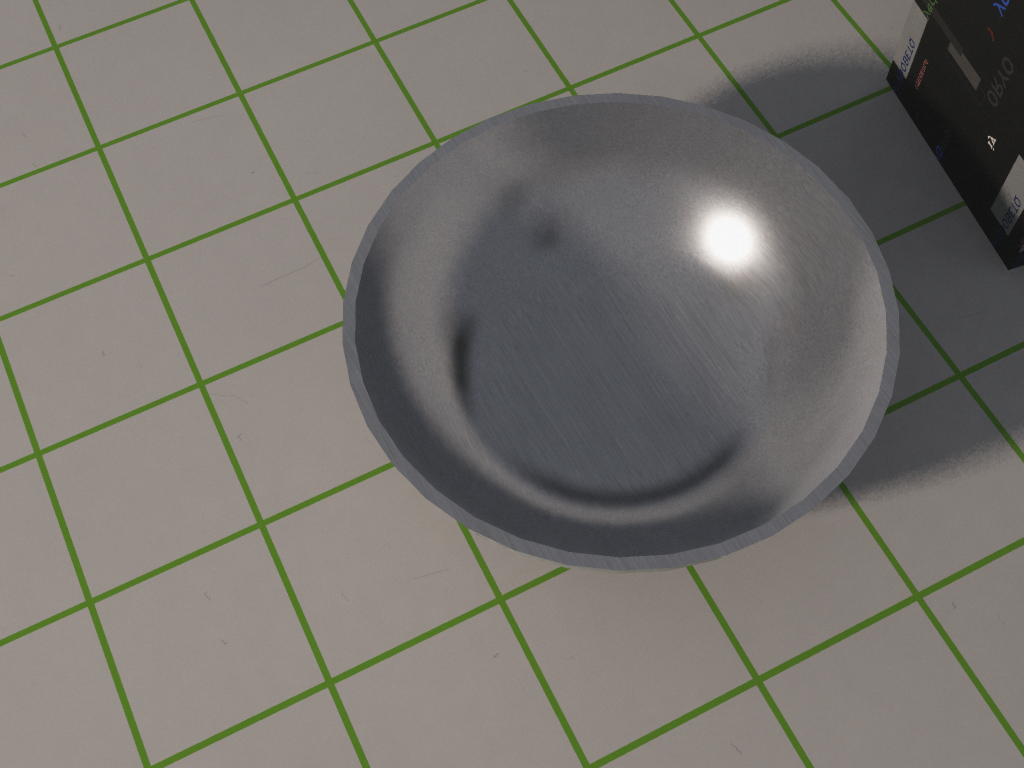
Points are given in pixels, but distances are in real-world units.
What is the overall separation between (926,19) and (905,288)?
7.6cm

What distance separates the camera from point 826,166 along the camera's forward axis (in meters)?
0.369

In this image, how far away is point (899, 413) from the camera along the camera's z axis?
330 mm

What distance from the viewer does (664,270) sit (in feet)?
1.133

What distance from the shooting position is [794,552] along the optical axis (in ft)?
1.026

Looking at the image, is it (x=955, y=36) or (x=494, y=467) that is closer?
(x=494, y=467)

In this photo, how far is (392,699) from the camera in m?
0.298

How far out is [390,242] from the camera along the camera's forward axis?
0.316 m

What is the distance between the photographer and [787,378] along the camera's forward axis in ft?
1.057

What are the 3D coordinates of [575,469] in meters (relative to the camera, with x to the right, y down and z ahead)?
(0.016, 0.022, 0.320)

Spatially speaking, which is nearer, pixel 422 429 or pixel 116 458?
pixel 422 429

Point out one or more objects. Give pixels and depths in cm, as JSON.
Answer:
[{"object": "bowl", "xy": [621, 332], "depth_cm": 33.9}]

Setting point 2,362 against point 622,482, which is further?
point 2,362

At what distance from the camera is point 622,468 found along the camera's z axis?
12.61 inches

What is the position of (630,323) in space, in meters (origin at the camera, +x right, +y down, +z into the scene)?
(0.032, -0.016, 0.341)

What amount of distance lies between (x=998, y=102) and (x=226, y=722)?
0.251 m

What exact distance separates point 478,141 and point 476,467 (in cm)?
8.5

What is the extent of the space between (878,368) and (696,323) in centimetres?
6.1
